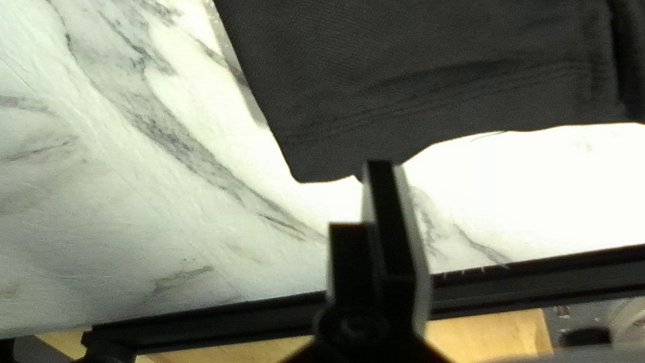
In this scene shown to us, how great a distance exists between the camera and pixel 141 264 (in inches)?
13.18

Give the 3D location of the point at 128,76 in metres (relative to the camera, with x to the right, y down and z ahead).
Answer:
(-0.061, -0.033, 0.232)

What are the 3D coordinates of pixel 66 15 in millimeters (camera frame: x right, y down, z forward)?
(-74, -48, 212)

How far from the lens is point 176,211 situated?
0.974 ft

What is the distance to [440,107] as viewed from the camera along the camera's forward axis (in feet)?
0.77

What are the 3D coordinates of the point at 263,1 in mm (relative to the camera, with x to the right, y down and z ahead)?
(-16, -49, 200)

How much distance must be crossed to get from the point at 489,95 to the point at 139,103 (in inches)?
4.45

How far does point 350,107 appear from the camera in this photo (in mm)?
235

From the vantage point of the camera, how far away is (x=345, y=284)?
0.12m

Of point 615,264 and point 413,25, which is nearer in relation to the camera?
point 413,25

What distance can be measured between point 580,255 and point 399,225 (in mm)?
220

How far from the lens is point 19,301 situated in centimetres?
36.9

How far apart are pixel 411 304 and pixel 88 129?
0.576 ft

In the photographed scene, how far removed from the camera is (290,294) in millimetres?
356

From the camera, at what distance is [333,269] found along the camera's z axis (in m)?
0.13

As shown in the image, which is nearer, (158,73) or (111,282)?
(158,73)

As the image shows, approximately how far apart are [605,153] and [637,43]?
5.8 cm

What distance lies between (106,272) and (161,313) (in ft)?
0.15

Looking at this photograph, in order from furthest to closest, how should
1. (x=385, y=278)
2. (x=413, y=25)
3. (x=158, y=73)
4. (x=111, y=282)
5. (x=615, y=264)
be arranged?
(x=111, y=282) > (x=615, y=264) > (x=158, y=73) > (x=413, y=25) > (x=385, y=278)

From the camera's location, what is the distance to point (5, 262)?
0.34m

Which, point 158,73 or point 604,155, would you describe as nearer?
point 158,73

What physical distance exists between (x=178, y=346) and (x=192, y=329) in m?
0.02

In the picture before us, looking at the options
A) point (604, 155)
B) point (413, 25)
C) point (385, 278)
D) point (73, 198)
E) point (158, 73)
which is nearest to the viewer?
point (385, 278)
